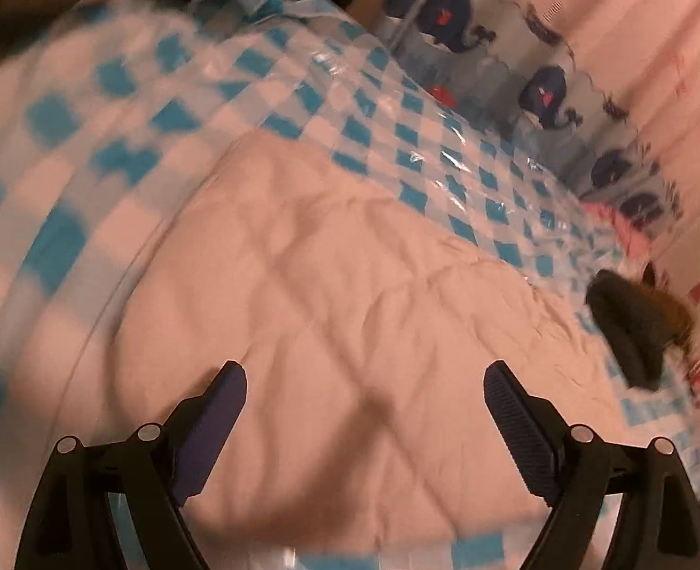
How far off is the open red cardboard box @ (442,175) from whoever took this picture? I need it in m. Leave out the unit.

Open red cardboard box not visible.

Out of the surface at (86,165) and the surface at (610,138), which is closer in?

surface at (86,165)

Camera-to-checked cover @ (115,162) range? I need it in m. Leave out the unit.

0.204

